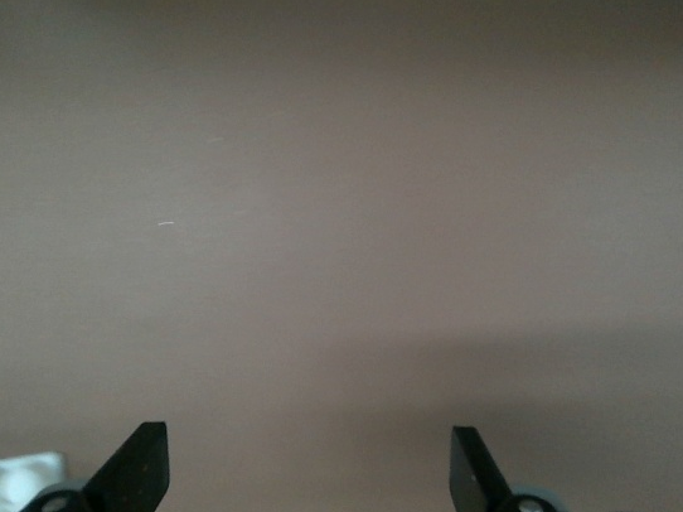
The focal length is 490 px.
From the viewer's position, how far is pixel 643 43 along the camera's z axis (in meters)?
0.37

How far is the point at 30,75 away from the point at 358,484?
0.41 meters

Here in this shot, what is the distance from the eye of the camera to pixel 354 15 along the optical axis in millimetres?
384

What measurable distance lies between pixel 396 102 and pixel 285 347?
8.16 inches

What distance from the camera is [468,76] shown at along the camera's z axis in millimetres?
378

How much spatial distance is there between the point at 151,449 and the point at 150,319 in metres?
0.26

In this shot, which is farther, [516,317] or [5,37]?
[5,37]

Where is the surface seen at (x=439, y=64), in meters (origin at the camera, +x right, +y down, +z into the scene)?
(0.076, -0.149, 0.379)

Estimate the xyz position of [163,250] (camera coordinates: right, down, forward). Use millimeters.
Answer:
(-139, -4, 381)

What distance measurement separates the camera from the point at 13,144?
39.0cm

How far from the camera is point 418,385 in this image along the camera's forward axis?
1.204ft

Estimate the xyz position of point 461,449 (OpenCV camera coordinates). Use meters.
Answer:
(0.033, 0.053, 0.131)

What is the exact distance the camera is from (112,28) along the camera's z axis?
0.39 m

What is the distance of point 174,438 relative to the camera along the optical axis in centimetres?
37.3

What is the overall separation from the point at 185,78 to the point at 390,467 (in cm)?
34.0

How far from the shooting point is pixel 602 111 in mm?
372

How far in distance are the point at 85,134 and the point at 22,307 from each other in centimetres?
14.5

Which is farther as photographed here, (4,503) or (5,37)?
(5,37)

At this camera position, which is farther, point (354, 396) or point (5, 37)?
point (5, 37)

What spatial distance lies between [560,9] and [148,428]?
40.8cm

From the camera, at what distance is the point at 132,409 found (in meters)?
0.38
